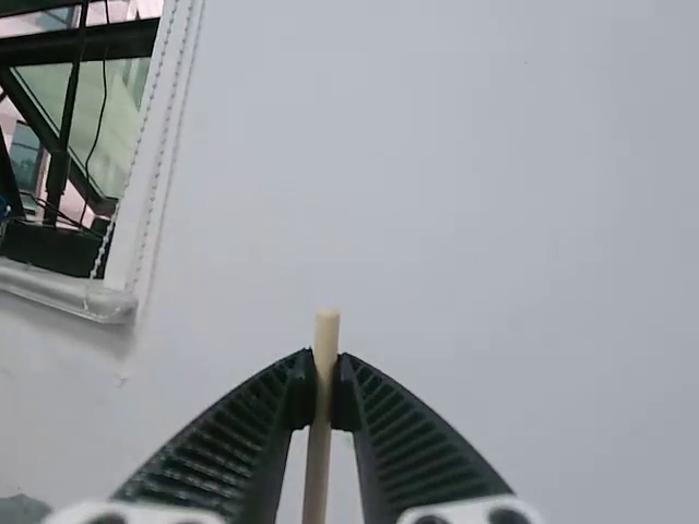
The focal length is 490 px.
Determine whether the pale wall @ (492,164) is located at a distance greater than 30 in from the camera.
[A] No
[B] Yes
A

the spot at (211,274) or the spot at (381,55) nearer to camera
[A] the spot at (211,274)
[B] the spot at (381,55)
B

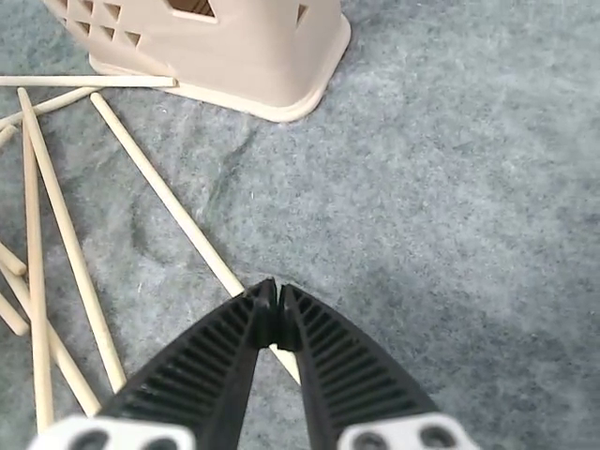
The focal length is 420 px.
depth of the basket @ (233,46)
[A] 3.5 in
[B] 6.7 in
B

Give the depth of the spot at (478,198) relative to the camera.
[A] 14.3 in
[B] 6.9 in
B

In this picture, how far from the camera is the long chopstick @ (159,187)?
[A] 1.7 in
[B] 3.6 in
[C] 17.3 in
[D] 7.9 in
D

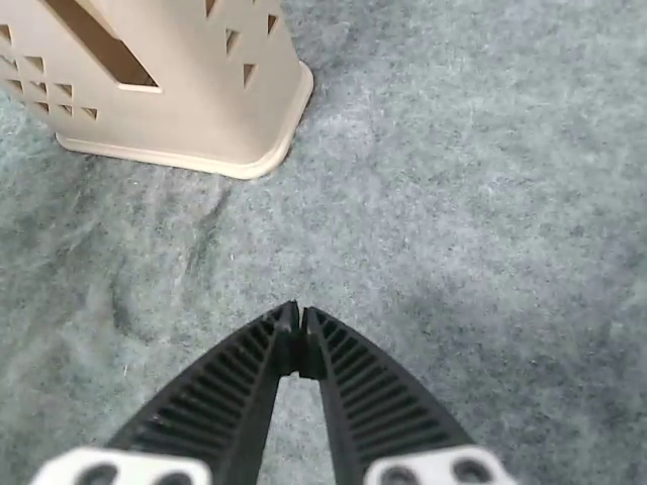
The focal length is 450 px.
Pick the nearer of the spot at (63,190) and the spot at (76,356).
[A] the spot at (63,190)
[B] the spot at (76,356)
B

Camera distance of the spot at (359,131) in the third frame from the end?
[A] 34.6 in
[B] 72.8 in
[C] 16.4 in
C

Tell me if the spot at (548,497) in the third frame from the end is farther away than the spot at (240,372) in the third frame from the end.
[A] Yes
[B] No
B

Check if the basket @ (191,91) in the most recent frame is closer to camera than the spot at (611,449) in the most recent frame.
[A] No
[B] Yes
A

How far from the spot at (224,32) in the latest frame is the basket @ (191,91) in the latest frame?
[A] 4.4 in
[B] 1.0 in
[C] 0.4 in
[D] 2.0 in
B

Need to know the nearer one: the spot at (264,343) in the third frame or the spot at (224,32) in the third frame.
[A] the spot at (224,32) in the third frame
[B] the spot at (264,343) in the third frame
B

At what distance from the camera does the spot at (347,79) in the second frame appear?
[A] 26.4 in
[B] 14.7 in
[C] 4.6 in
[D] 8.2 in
D

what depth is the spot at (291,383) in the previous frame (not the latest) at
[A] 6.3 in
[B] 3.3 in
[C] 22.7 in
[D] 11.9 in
A

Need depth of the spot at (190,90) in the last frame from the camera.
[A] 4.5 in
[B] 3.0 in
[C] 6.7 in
C

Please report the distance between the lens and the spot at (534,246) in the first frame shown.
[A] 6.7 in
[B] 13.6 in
B

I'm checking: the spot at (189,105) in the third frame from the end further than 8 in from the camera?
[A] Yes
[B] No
A

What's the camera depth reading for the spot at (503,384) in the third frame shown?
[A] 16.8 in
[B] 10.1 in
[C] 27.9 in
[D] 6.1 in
D

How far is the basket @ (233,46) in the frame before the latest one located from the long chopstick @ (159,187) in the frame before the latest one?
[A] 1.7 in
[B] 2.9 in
B

